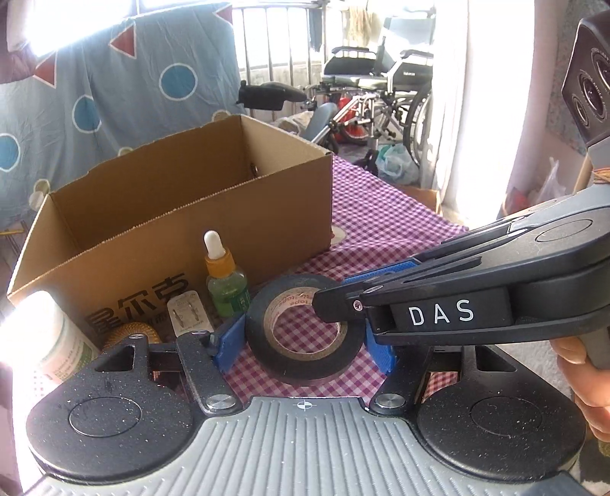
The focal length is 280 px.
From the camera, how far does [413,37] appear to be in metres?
1.099

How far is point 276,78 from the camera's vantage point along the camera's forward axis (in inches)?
58.65

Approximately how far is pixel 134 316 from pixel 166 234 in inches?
3.28

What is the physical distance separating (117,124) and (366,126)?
1.195m

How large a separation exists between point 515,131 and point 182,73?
148.7cm

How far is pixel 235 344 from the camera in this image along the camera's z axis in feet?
0.368

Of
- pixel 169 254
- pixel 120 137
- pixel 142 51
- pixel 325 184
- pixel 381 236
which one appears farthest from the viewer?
pixel 120 137

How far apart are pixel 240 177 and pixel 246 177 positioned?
10mm

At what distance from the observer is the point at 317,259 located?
11.22 inches

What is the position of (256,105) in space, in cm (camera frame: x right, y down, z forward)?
(-20.9, -62.7, 111.4)

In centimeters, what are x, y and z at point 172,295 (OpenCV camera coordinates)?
(-11.0, 3.7, 21.8)

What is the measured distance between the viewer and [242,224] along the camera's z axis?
0.219 metres

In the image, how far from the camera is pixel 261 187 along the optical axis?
0.688ft

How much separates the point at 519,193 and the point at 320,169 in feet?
3.380

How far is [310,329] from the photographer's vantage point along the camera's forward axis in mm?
224

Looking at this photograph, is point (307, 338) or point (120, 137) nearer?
point (307, 338)

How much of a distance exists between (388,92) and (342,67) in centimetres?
43.8

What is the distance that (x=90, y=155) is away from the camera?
109.4 centimetres

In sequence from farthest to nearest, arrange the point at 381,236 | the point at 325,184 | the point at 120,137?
the point at 120,137, the point at 381,236, the point at 325,184

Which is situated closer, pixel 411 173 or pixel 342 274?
pixel 342 274

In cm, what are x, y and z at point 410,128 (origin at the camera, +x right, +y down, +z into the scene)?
(47.3, -55.1, 114.3)

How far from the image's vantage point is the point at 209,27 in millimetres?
1072

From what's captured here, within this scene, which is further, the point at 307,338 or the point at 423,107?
the point at 423,107
